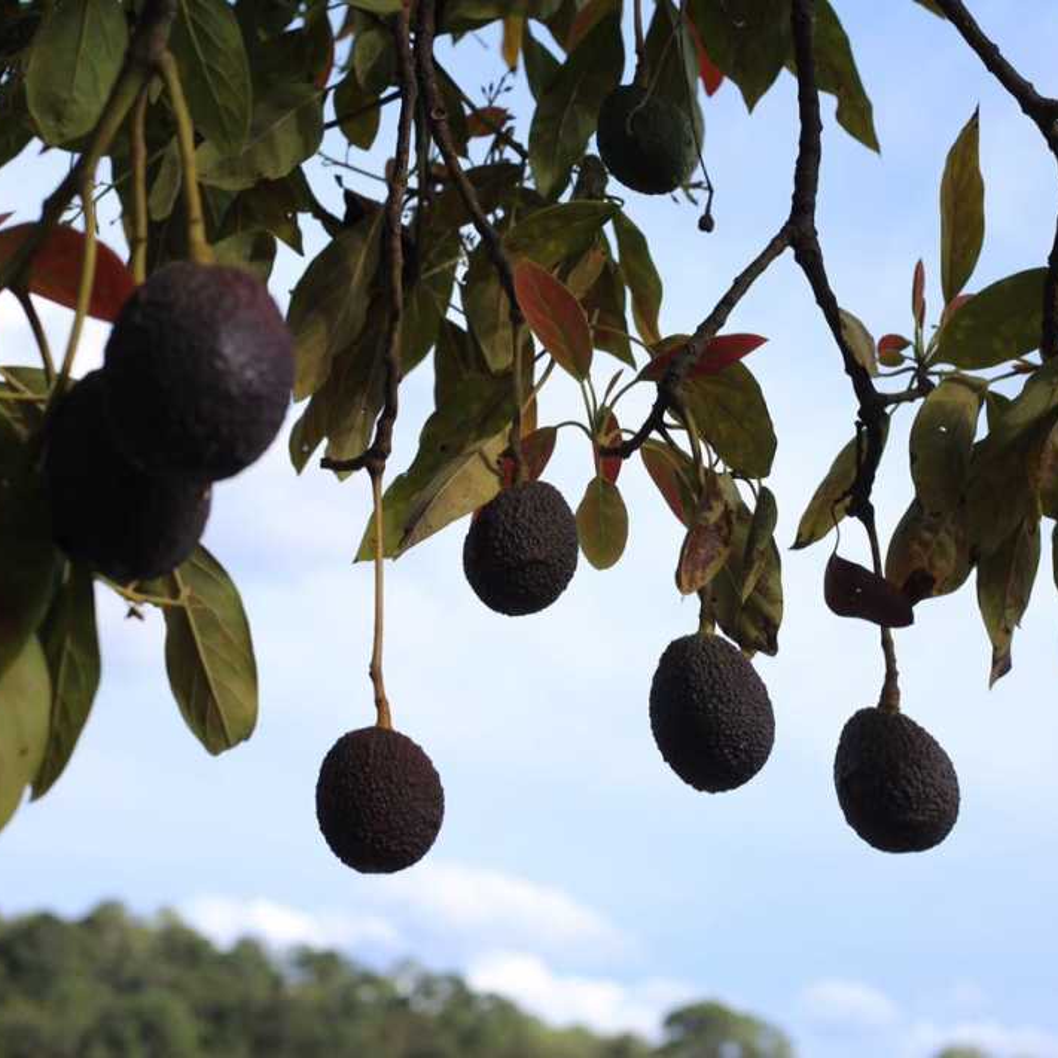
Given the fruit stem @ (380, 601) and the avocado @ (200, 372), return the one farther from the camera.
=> the fruit stem
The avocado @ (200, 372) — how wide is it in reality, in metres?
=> about 0.074 metres
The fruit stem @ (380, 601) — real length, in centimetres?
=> about 14.7 centimetres
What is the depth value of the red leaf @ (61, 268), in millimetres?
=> about 1320 millimetres
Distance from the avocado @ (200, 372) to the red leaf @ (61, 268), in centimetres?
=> about 21.8 centimetres
